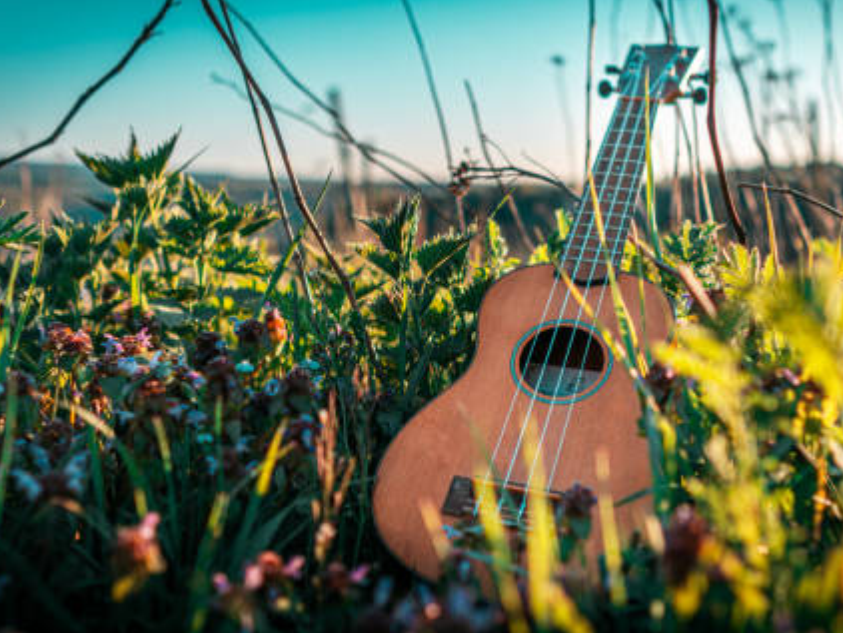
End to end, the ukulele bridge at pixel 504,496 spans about six centimetres.
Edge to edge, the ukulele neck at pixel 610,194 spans four centimetres.
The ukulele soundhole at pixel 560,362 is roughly six centimetres across.
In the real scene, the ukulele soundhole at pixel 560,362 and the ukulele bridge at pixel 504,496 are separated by sixteen centimetres, point to point.
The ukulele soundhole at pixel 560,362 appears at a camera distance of fifty-six centimetres.
